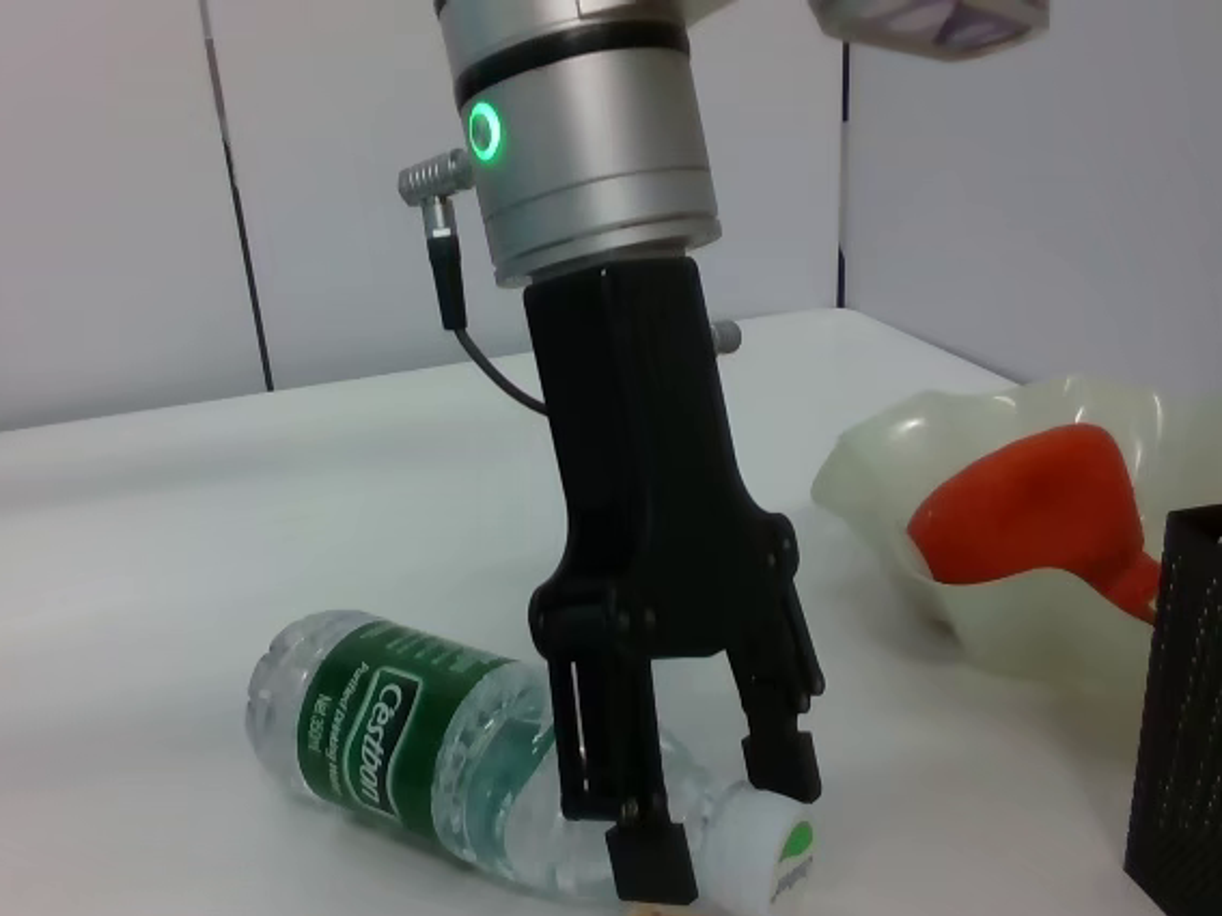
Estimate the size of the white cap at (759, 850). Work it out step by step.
Real size ≈ 3.3 cm
Edges: (739, 915), (777, 794)
Size in the image = √((777 - 739)² + (915 - 794)²) = 127 px
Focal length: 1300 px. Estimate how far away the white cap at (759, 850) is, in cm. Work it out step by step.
Distance = focal length · real size / size in the image = 1300 · 3.3 / 127 = 33.8 cm
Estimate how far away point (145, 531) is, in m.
0.647
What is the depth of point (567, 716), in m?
0.303
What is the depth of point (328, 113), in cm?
81.4
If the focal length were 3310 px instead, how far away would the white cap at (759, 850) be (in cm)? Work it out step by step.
Distance = focal length · real size / size in the image = 3310 · 3.3 / 127 = 86.0 cm
